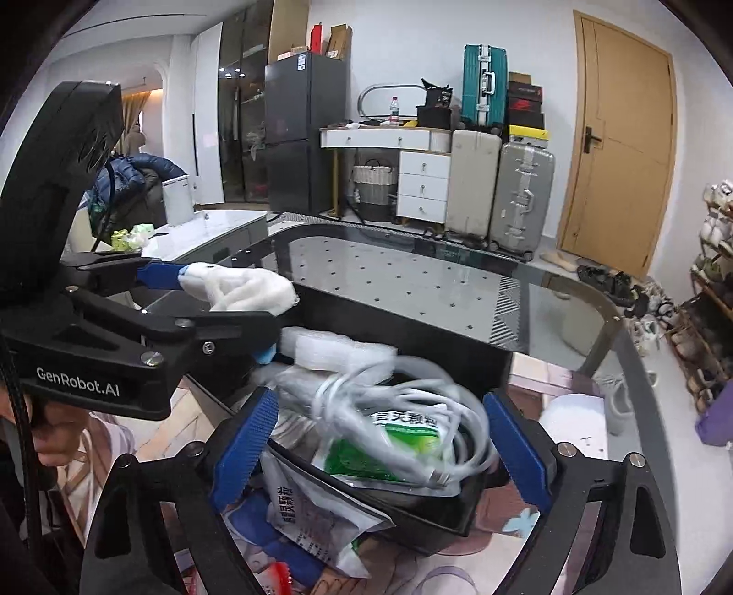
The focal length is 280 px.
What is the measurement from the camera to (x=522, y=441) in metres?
0.072

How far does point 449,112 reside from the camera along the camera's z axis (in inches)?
56.99

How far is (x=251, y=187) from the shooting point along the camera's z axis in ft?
7.743

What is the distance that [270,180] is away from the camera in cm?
214.9

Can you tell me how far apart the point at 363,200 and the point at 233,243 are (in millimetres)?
1367

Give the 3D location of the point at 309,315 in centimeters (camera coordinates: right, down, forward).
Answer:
(-5.9, -0.2, 22.7)

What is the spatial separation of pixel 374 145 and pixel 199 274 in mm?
1936

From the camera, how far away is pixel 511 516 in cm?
13.7

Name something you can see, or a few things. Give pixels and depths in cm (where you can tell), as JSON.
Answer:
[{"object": "green sachet", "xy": [396, 434]}, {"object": "coiled white cable", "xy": [411, 389]}, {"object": "box", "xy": [411, 321], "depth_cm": 18.6}]

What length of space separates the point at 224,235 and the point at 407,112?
5.686 feet

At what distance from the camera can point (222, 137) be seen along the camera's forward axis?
83.81 inches

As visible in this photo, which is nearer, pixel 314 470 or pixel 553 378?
pixel 314 470

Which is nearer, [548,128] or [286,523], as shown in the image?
[286,523]

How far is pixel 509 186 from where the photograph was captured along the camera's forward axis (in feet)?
4.765

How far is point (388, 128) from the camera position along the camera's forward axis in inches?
62.18

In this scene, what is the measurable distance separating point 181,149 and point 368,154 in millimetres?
2225

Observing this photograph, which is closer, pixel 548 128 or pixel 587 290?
pixel 587 290

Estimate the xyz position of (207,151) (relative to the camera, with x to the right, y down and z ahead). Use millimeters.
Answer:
(-1918, -1836, 2278)
